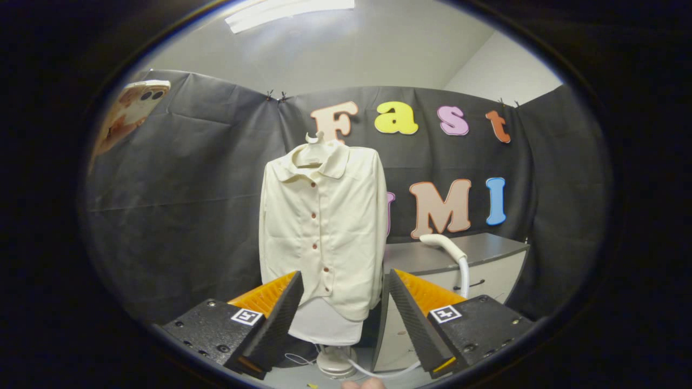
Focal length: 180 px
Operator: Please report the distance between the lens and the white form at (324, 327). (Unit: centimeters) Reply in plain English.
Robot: Roughly 42.4 cm.
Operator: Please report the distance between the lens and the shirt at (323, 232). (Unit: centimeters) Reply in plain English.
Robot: Roughly 49.0 cm.
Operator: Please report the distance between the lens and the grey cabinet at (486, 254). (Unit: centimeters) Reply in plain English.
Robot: Roughly 39.4 cm.
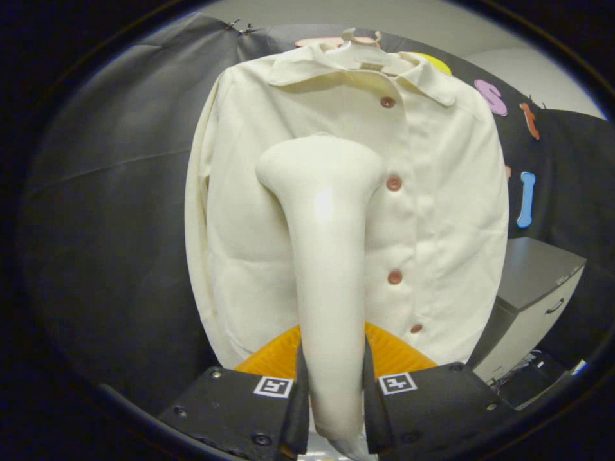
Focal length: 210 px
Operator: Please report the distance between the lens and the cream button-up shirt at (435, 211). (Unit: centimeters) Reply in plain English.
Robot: Roughly 18.1 cm.
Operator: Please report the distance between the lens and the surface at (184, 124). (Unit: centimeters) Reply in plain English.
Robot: Roughly 32.9 cm.
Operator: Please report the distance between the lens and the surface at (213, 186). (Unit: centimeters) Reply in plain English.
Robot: Roughly 20.0 cm.
